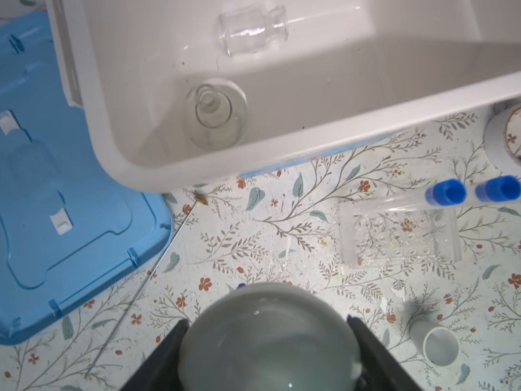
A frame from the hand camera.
After mirroring the image top-to-bottom, is the blue lid @ x=446, y=194 on the right or left side?
Right.

If this photo were printed across a two-page spread, which page would the blue lid @ x=446, y=194 be on, right or left?
Right.

Suppose the white bin @ x=376, y=66 gets flicked horizontally so it leaves the picture as soon as possible. Does it go left or right?
Right.

